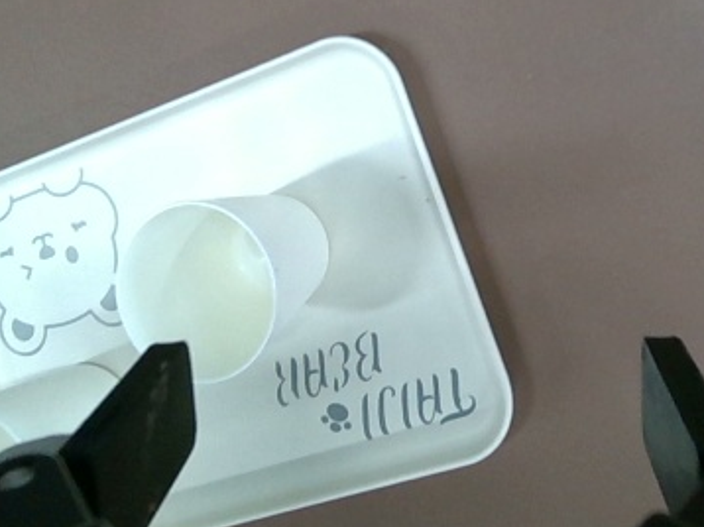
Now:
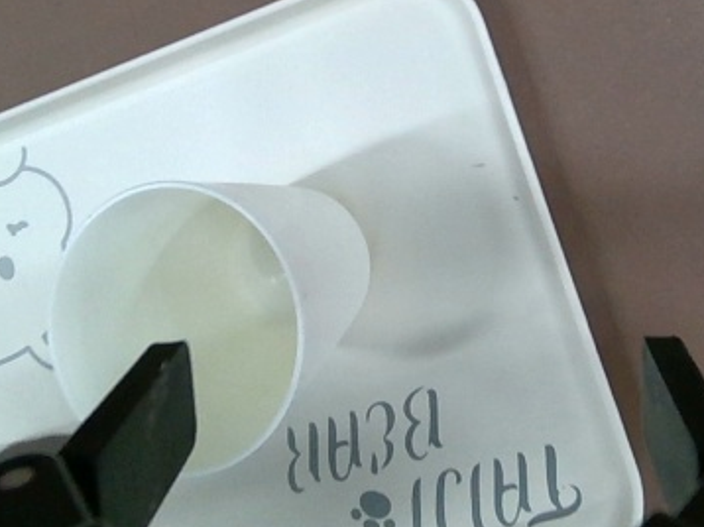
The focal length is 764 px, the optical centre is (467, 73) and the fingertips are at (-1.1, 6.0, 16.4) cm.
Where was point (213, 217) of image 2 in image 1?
[217, 221]
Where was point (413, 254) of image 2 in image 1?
[358, 240]
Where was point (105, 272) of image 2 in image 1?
[146, 264]
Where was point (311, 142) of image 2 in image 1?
[285, 163]
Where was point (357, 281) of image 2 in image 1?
[320, 260]
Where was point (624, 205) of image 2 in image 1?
[501, 202]
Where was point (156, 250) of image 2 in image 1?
[179, 247]
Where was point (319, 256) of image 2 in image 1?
[291, 244]
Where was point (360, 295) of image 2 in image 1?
[322, 269]
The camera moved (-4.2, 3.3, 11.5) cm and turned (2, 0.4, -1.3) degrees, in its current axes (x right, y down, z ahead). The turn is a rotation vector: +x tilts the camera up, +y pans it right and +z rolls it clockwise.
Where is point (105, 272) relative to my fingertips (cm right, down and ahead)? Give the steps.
In image 1: (146, 264)
Lens distortion: small, but the parallax is too slight for a reliable depth
Depth by eye ≈ 22.1 cm
Right of the camera = (x - centre x) · depth / focal length = (105 - 467) · 22.1 / 764 = -10.5 cm
Down from the camera = (y - centre y) · depth / focal length = (272 - 73) · 22.1 / 764 = 5.8 cm
From the fingertips = (right, down, depth) - fingertips = (-10.5, 5.8, 22.1) - (-1.1, 6.0, 16.4) = (-9.4, -0.2, 5.7) cm
Between the fingers? no
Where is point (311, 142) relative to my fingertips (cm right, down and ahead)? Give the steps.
In image 1: (285, 163)
Lens distortion: small
Corrected for the turn = (285, 163) rotated by (-2, -0.4, 1.3) degrees = (276, 186)
Shift in y = 186 - 142 = 44 px
Pixels from centre = 186 - 73 = 113 px
Depth = (focal length · move down - pixels from centre · move ahead) / shift = (764 · 3.3 - 113 · 11.5) / 44 = (2521.2 - 1299.5) / 44 = 1221.7 / 44 = 27.8 cm
Right of the camera = (x - centre x) · depth / focal length = (311 - 467) · 27.8 / 764 = -5.7 cm
Down from the camera = (y - centre y) · depth / focal length = (142 - 73) · 27.8 / 764 = 2.5 cm
From the fingertips = (right, down, depth) - fingertips = (-5.7, 2.5, 27.8) - (-1.1, 6.0, 16.4) = (-4.6, -3.5, 11.4) cm
Between the fingers? no
